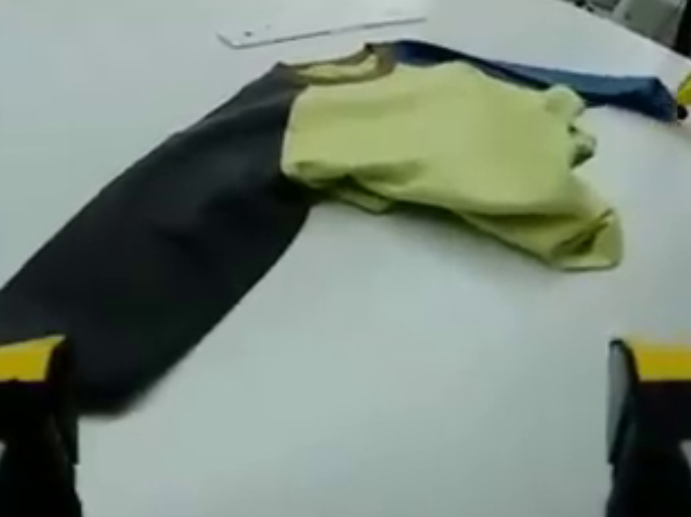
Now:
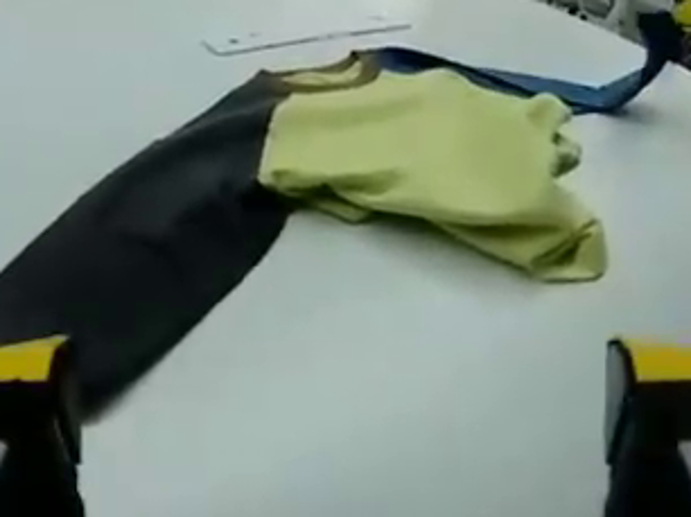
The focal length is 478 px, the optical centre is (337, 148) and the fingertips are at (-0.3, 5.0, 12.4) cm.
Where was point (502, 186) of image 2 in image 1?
[521, 176]
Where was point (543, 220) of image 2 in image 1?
[562, 209]
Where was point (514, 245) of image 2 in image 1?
[533, 234]
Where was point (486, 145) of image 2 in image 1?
[505, 136]
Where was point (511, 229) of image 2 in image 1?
[531, 218]
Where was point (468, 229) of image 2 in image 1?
[488, 218]
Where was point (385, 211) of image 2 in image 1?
[407, 201]
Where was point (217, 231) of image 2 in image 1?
[242, 223]
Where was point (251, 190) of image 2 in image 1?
[276, 181]
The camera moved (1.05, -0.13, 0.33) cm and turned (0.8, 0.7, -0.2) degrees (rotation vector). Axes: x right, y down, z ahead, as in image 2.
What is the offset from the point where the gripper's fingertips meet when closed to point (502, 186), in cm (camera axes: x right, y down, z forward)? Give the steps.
Match in image 1: (521, 176)
Lens distortion: too large to triangulate
Depth by eye ≈ 28.6 cm
Right of the camera ≈ 10.3 cm
Down from the camera ≈ 2.4 cm
From the fingertips = (right, down, depth) − fingertips = (10.3, 2.4, 28.6) − (-0.3, 5.0, 12.4) = (10.6, -2.6, 16.2) cm
Is that point where the fingertips would close? no
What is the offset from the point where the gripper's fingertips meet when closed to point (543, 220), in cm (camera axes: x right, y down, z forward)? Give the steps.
Match in image 1: (562, 209)
Lens distortion: too large to triangulate
Depth by eye ≈ 26.7 cm
Right of the camera ≈ 12.4 cm
Down from the camera ≈ 4.3 cm
From the fingertips = (right, down, depth) − fingertips = (12.4, 4.3, 26.7) − (-0.3, 5.0, 12.4) = (12.7, -0.7, 14.3) cm
Is that point where the fingertips would close? no
